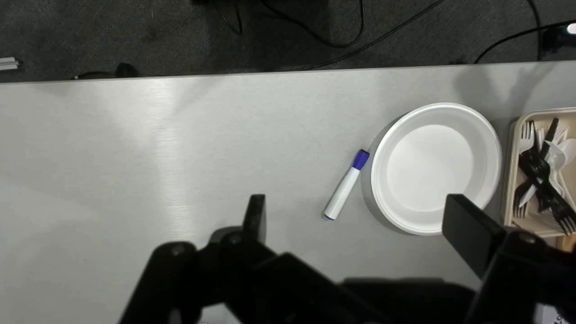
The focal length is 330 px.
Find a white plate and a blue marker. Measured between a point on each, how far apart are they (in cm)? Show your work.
White plate: pixel (429, 168), depth ≈ 57.0 cm
Blue marker: pixel (344, 191), depth ≈ 55.8 cm
Offset in the image plane ≈ 15.4 cm
Depth offset = 57.0 - 55.8 = 1.2 cm
Straight-line distance = √(offset in the image plane² + depth offset²) = √(15.4² + 1.2²) = 15.4 cm
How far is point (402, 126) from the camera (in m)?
0.533
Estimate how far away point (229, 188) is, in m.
0.546
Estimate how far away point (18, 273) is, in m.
0.548
